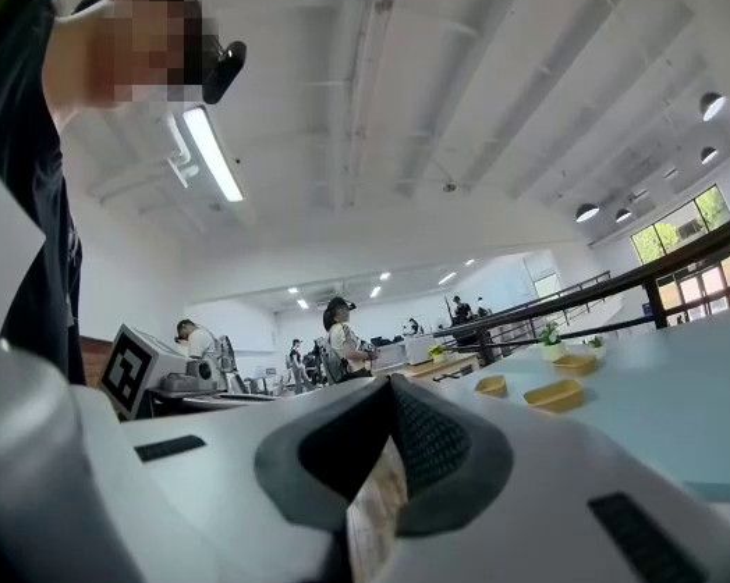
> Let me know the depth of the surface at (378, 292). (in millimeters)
5538 millimeters
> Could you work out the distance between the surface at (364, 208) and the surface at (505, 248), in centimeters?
294.0 centimeters
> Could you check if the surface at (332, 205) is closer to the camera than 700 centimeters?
Yes
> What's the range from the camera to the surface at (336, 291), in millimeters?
5723 millimeters
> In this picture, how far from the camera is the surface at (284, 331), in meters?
5.914 meters
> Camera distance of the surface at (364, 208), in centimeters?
351.1 centimeters
